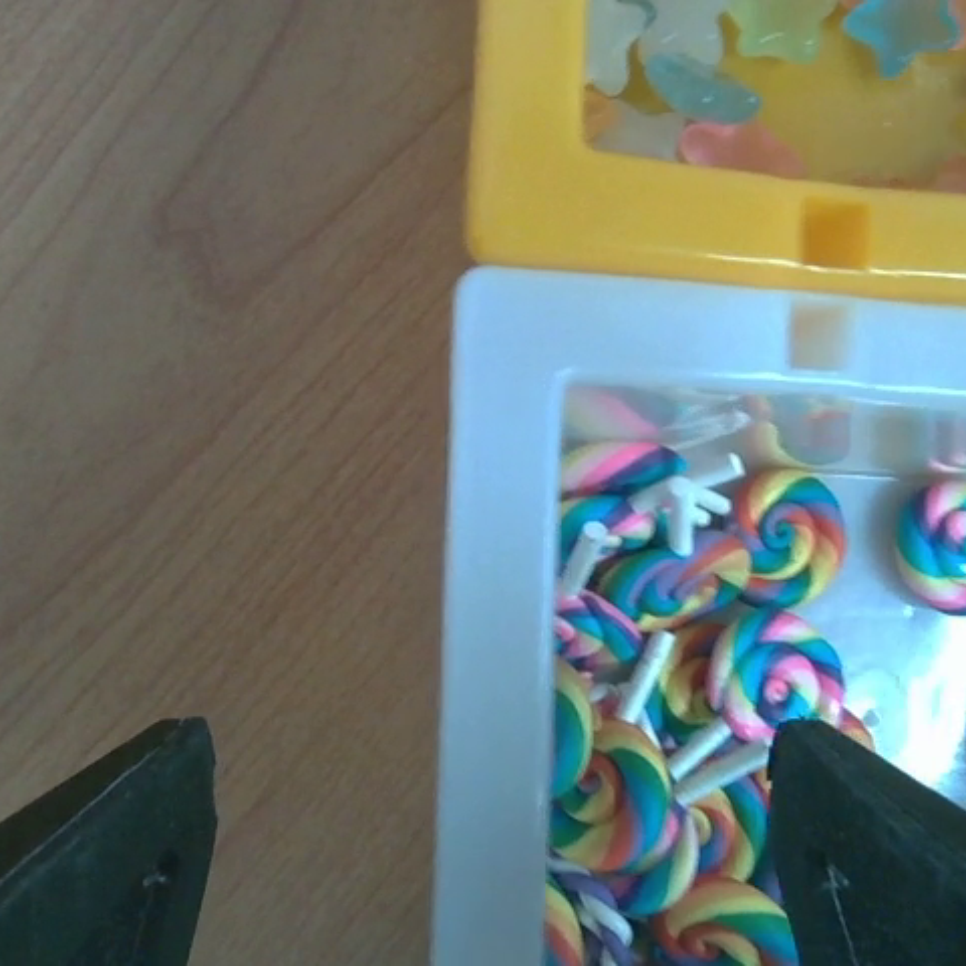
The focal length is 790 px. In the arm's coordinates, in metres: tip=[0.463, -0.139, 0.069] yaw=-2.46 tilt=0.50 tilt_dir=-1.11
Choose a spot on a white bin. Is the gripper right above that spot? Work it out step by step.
White bin: pixel (502, 606)
Spot straight below the gripper: (495, 770)
Error right in the image: about -0.002 m
Error up in the image: about 0.023 m
Image right, in the arm's axes = (cos(yaw), sin(yaw)) = (cos(-2.46), sin(-2.46)) = (-0.777, -0.630)
Image up, in the arm's axes = (-sin(yaw), cos(yaw)) = (0.630, -0.777)
Move = error right * image right + error up * image up = -0.002 * (-0.777, -0.630) + 0.023 * (0.630, -0.777) = (0.016, -0.017) m
Target = tip + move = (0.463, -0.139) + (0.016, -0.017) = (0.479, -0.156) m
Distance to move = sqrt(0.016^2 + (-0.017)^2) = 0.023 m
Lined up (within 0.02 m)? 0.023 >= 0.02, so no
